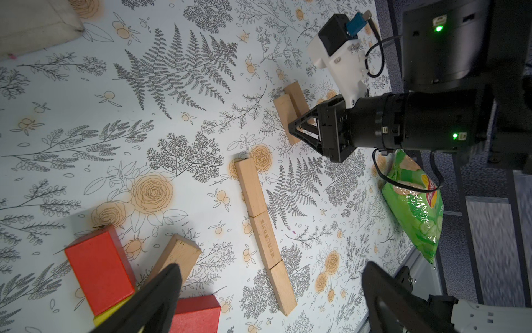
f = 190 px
Relative to the jaws, the side-to-side position of the plain wooden block near (246, 169) is 3 cm left.
Relative to the jaws, the side-to-side position of the red block near (97, 257) is 15 cm left.
Moving straight along its axis, the tool tip reaches the level of the red block near (97, 257) after 5 cm.
